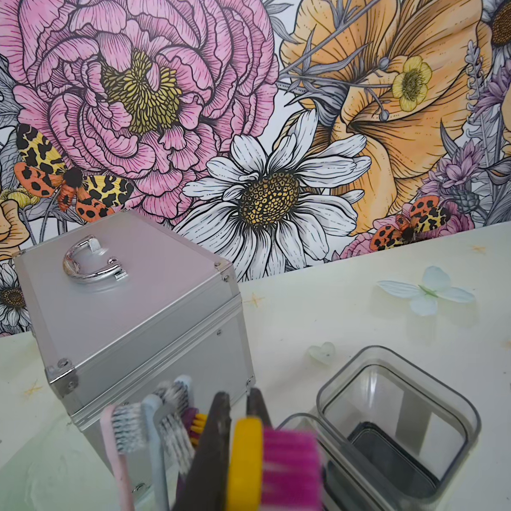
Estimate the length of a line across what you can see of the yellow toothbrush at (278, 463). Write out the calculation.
True size ≈ 2.1 cm
Opposite edges: (230, 463), (320, 463)
Size in the image = 320 − 230 = 90 px
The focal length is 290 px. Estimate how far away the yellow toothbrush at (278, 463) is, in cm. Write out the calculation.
Distance from the camera = focal length × true size / size in the image = 290 × 2.1 / 90 = 6.8 cm
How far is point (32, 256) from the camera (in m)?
0.338
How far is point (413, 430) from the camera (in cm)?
19.9
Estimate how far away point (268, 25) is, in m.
0.361
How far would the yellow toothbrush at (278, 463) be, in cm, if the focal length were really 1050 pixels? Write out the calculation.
Distance from the camera = focal length × true size / size in the image = 1050 × 2.1 / 90 = 24.5 cm
